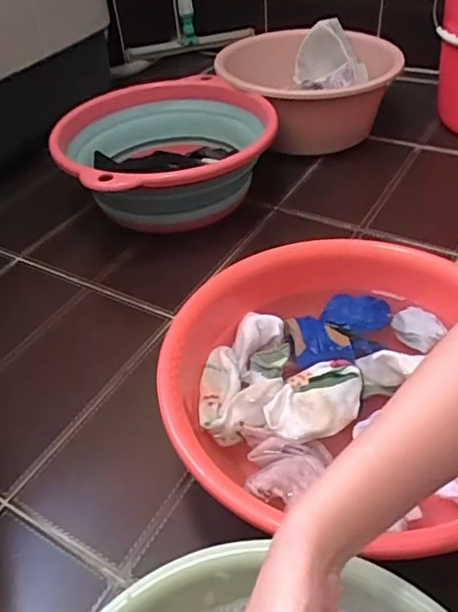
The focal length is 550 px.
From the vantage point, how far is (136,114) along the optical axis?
3.324 feet

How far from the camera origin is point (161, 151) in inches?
40.77

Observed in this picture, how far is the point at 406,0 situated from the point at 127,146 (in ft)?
2.44

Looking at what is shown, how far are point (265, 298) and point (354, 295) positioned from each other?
0.348 ft

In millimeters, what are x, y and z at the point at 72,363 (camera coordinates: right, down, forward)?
(-203, 74, 716)

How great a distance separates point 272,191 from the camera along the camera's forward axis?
1.01 m

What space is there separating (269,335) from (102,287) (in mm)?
298

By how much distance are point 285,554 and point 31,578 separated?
1.814 ft

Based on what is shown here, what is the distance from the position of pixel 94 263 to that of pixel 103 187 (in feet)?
0.55

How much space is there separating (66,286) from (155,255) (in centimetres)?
14.5

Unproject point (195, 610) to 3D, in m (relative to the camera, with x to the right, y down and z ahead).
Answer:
(-0.024, 0.220, 0.401)

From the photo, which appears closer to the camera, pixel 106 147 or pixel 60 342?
pixel 60 342

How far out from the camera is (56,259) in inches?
34.26

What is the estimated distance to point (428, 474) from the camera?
31.6cm

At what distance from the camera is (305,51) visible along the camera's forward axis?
1.11 meters

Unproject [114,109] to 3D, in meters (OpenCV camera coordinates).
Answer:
(-0.207, -0.354, 0.989)

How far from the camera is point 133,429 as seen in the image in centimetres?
64.5

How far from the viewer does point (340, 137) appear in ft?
3.33

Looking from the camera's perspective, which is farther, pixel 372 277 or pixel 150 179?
pixel 150 179

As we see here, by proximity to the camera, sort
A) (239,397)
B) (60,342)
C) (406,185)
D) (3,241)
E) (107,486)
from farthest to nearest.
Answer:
1. (3,241)
2. (406,185)
3. (60,342)
4. (107,486)
5. (239,397)

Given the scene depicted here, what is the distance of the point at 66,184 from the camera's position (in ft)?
3.34

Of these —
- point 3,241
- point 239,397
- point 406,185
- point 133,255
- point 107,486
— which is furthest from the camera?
point 3,241

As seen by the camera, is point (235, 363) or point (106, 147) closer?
point (235, 363)
